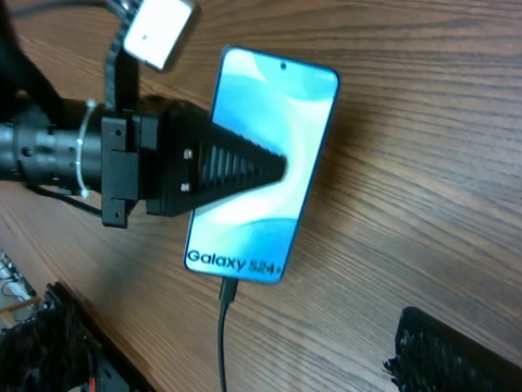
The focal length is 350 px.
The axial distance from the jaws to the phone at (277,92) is 15.4cm.
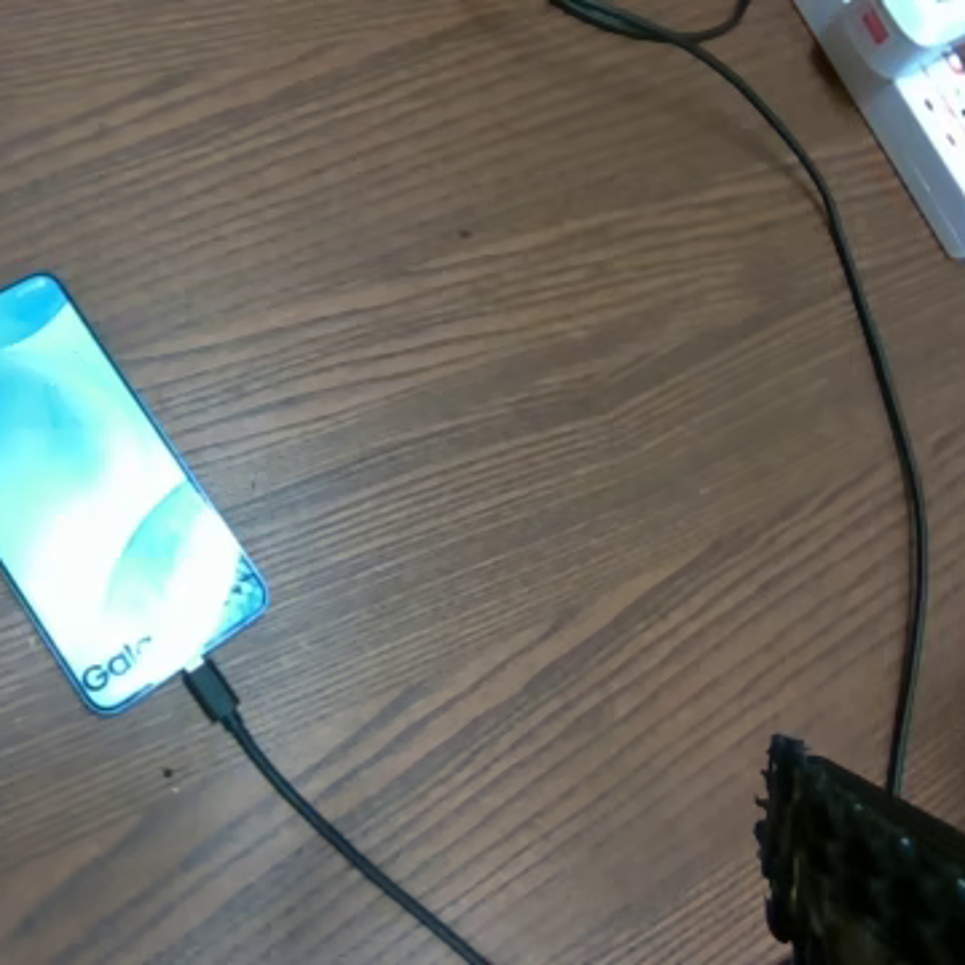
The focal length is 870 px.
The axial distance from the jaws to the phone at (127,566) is 20.0cm.
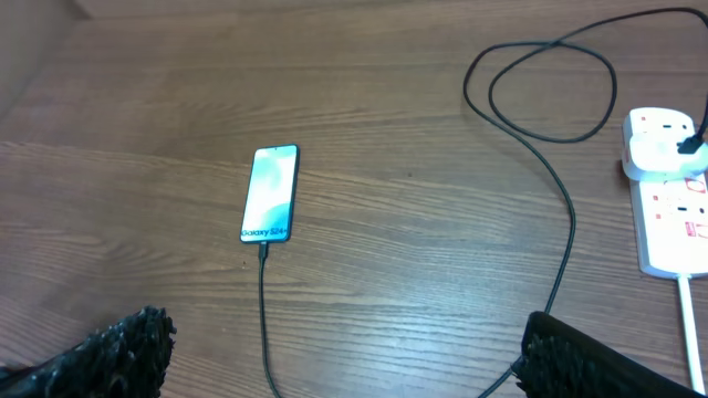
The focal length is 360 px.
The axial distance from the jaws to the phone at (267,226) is 37.6cm.
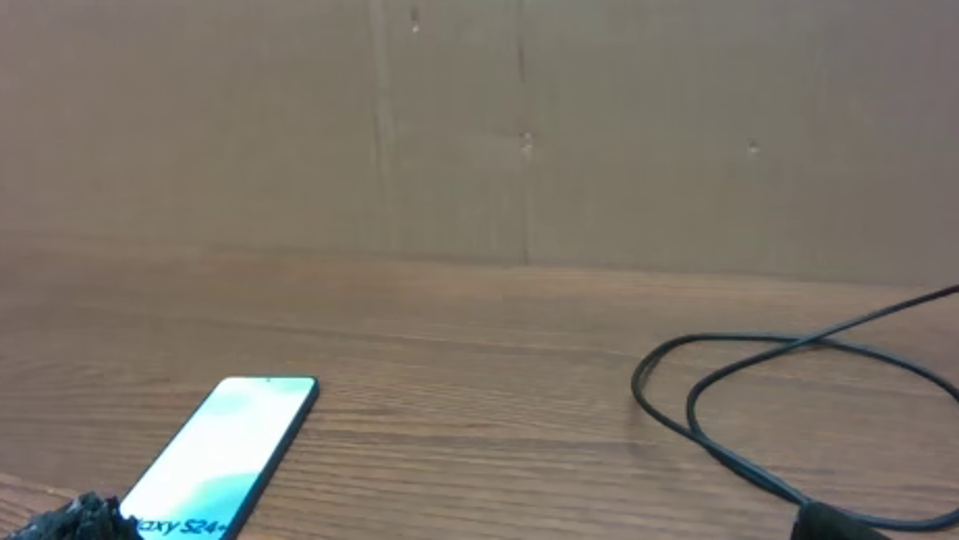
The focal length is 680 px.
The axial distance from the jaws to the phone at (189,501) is 21.5cm.
